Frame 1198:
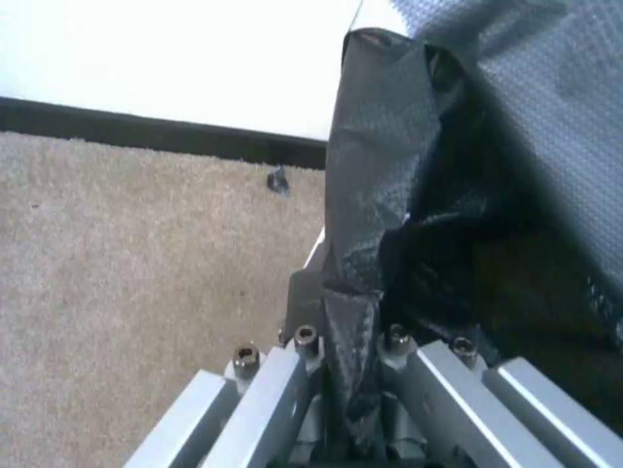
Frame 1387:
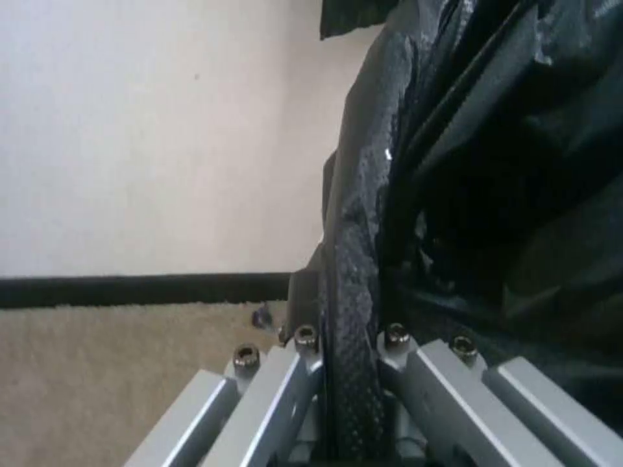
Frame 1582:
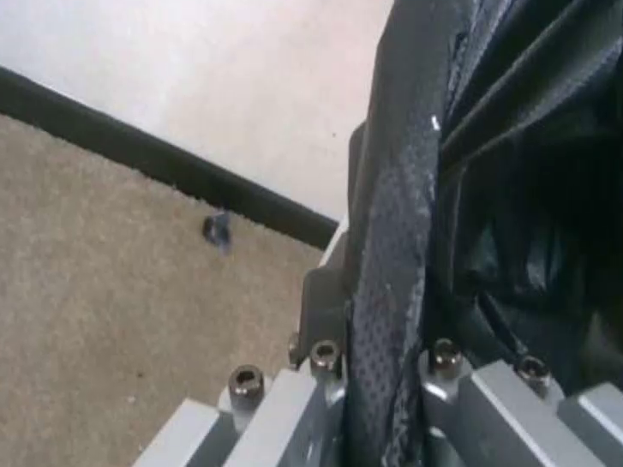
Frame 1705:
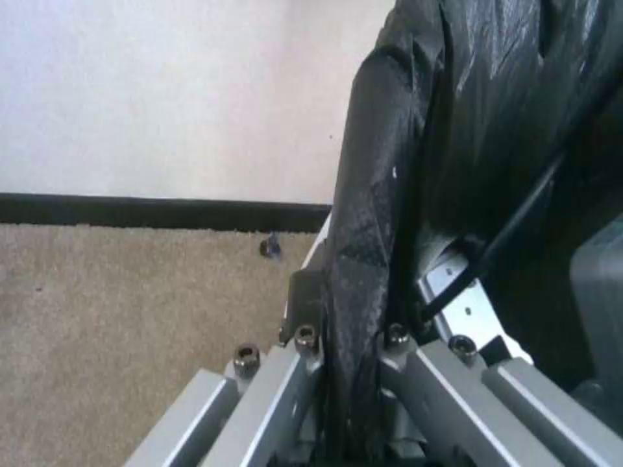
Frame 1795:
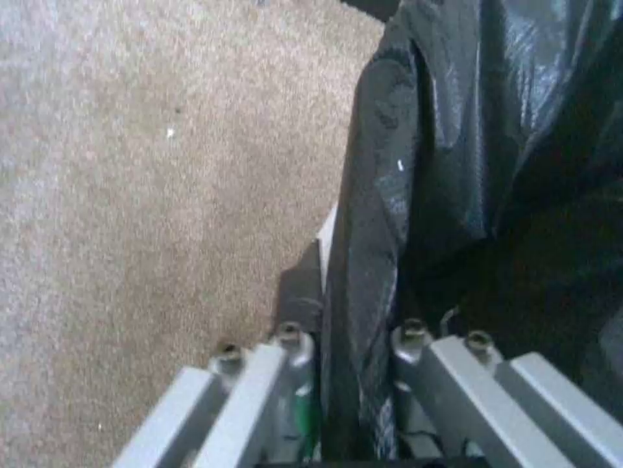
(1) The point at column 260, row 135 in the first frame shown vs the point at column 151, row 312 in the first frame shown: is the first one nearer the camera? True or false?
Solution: false
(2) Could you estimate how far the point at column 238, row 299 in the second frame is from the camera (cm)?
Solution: 60.4 centimeters
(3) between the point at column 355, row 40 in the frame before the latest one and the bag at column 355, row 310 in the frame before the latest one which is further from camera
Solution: the point at column 355, row 40 in the frame before the latest one
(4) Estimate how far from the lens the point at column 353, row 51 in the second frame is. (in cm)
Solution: 41.3 centimeters
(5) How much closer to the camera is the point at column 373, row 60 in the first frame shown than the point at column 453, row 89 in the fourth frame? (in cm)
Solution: 4.2 centimeters
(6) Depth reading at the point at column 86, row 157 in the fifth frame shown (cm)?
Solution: 30.4 centimeters
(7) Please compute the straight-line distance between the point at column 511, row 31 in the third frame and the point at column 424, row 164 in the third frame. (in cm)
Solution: 4.9 centimeters
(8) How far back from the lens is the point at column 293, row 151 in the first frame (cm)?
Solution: 58.6 centimeters
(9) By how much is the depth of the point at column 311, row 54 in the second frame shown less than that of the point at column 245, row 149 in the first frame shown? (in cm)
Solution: 16.6 centimeters
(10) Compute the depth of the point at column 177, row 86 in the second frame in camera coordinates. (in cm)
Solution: 39.4 centimeters
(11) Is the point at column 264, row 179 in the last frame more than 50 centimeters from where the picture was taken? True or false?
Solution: false
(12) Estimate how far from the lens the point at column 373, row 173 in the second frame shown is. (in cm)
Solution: 7.8 centimeters
